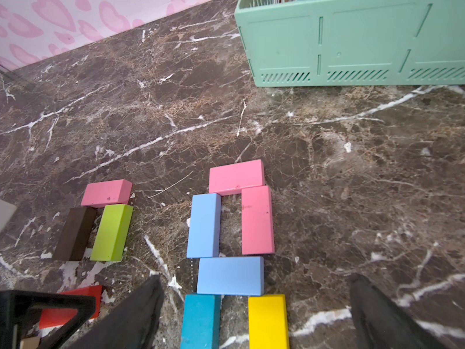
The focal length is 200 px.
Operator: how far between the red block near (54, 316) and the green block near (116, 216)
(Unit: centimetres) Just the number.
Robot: 11.0
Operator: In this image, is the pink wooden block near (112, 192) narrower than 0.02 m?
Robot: no
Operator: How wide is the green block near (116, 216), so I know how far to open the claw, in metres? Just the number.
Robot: 0.034
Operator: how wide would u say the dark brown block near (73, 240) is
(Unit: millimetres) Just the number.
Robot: 33
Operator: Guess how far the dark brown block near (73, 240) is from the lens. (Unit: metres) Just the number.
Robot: 0.237
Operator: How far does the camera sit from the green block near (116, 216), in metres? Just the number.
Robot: 0.234
